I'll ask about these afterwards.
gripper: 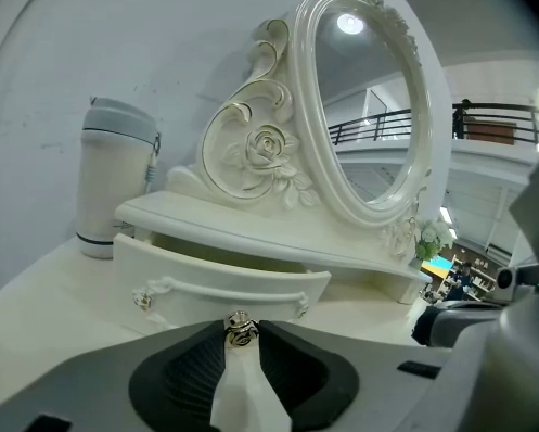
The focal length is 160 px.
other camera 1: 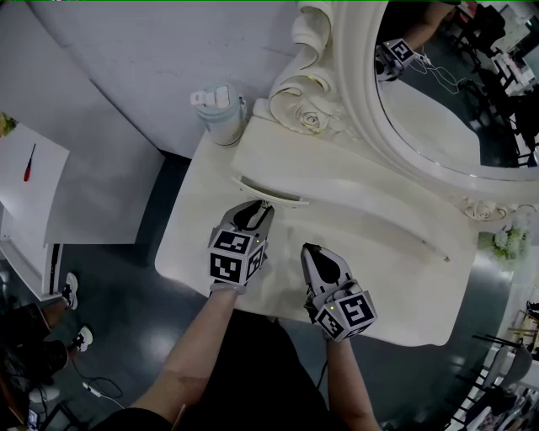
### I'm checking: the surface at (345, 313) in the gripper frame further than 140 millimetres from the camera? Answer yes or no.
Yes.

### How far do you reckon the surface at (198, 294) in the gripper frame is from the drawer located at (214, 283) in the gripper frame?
14 millimetres.

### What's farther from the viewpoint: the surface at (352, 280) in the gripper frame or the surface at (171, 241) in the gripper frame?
The surface at (352, 280) in the gripper frame.

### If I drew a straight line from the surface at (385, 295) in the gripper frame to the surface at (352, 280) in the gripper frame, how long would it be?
110 millimetres.

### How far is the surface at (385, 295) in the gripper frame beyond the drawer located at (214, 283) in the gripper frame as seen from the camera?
269 millimetres.

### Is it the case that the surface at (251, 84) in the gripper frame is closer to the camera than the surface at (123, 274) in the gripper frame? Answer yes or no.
No.

